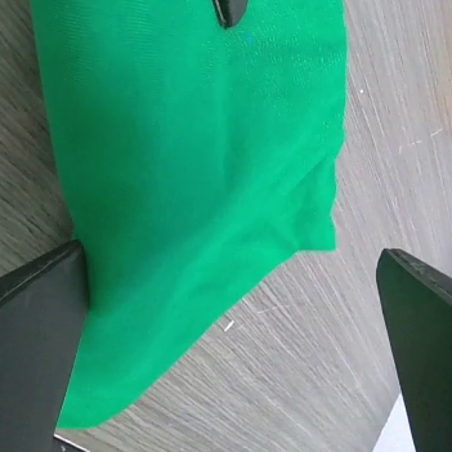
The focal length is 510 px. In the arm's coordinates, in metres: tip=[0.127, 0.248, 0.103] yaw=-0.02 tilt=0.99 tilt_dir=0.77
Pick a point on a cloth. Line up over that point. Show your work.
Cloth: at (196, 130)
Where the gripper would land: (154, 233)
Gap right in the picture ~ 0.027 m
Gap up in the picture ~ 0.033 m
Picture right, in the arm's axes = (cos(yaw), sin(yaw)) = (cos(-0.02), sin(-0.02)) = (1.000, -0.020)
Picture up, in the arm's axes = (-sin(yaw), cos(yaw)) = (0.020, 1.000)
Move = gap right * picture right + gap up * picture up = 0.027 * (1.000, -0.020) + 0.033 * (0.020, 1.000) = (0.028, 0.032) m
New position = tip + move = (0.127, 0.248) + (0.028, 0.032) = (0.155, 0.280) m
Distance to move = sqrt(0.028**2 + 0.032**2) = 0.043 m
Lined up before the move (within 0.02 m)? 0.043 >= 0.02, so no
